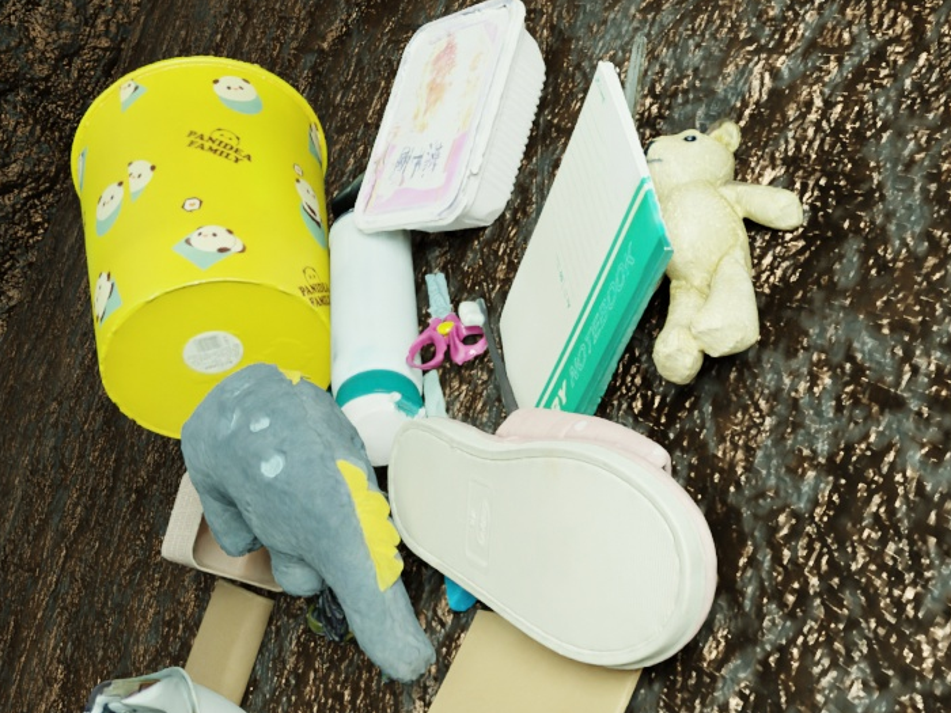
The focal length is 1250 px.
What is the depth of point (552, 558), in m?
0.623
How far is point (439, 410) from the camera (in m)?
0.802
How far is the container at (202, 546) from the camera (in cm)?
101.7
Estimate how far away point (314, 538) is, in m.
0.772
